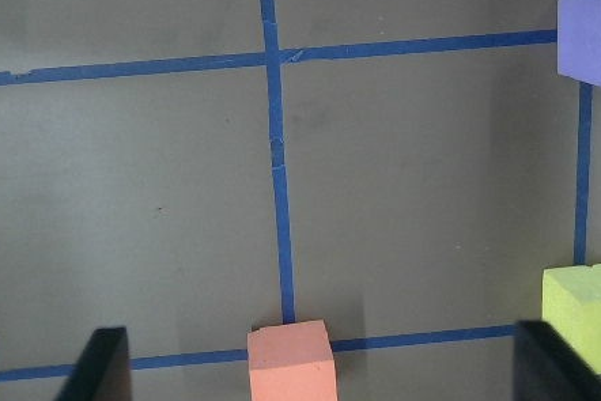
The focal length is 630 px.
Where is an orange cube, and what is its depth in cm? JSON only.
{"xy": [293, 378], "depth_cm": 44.7}
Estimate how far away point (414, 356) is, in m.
0.514
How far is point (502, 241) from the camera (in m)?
0.497
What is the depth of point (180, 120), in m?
0.467
